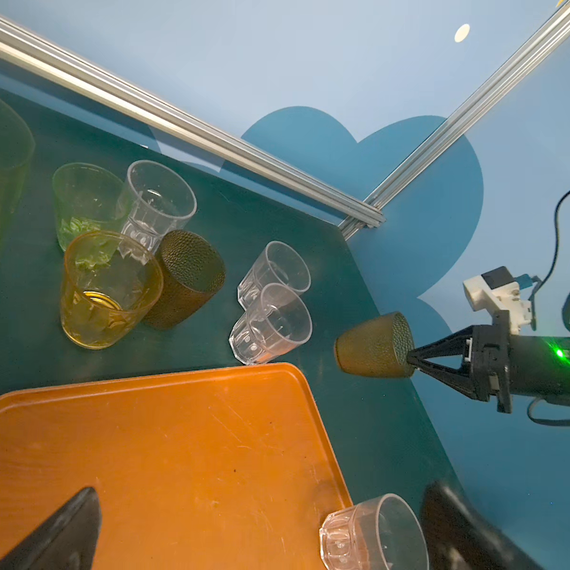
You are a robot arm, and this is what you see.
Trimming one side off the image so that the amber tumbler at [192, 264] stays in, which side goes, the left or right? right
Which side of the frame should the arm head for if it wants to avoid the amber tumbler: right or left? right
